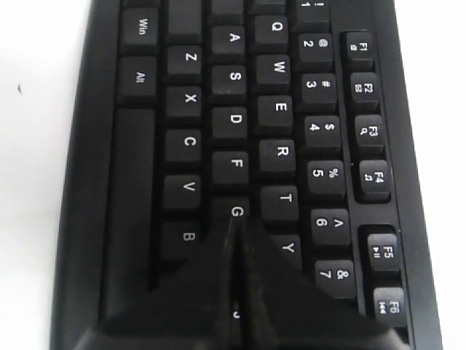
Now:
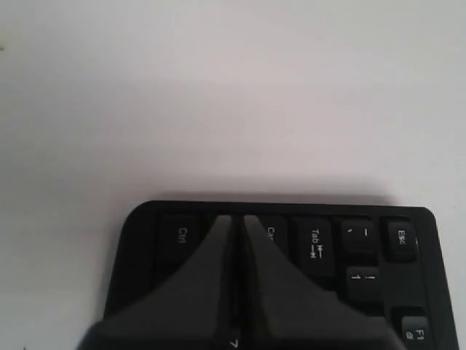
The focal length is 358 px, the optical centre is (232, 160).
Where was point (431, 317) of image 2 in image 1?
[376, 38]
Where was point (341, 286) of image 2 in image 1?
[291, 14]
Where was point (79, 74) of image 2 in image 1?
out of view
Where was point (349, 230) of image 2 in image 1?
out of view
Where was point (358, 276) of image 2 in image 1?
[308, 4]
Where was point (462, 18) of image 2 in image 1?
out of view
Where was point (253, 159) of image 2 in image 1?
out of view
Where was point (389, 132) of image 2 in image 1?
out of view
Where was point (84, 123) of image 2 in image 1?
out of view
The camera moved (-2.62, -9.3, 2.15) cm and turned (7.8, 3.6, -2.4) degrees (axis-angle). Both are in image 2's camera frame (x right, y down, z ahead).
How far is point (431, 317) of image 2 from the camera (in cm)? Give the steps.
Same point in image 1: (376, 38)
Lens distortion: small
With the camera's turn undone = (376, 38) rotated by (-7.8, -3.6, 2.4) degrees = (350, 98)
Parallax in y = 98 - 317 = -219 px
Pixels from centre = 98 - 160 = -62 px
Depth = (focal length · move down - pixels from centre · move ahead) / parallax = (358 · (-9.3) - (-62) · 2.15) / (-219) = (-3329.4 - (-133.3)) / (-219) = -3196.1 / (-219) = 14.6 cm
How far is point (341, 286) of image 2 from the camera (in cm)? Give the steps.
Same point in image 1: (291, 14)
Lens distortion: small
With the camera's turn undone = (291, 14) rotated by (-7.8, -3.6, 2.4) degrees = (271, 71)
Parallax in y = 71 - 286 = -215 px
Pixels from centre = 71 - 160 = -89 px
Depth = (focal length · move down - pixels from centre · move ahead) / parallax = (358 · (-9.3) - (-89) · 2.15) / (-215) = (-3329.4 - (-191.35)) / (-215) = -3138.05 / (-215) = 14.6 cm
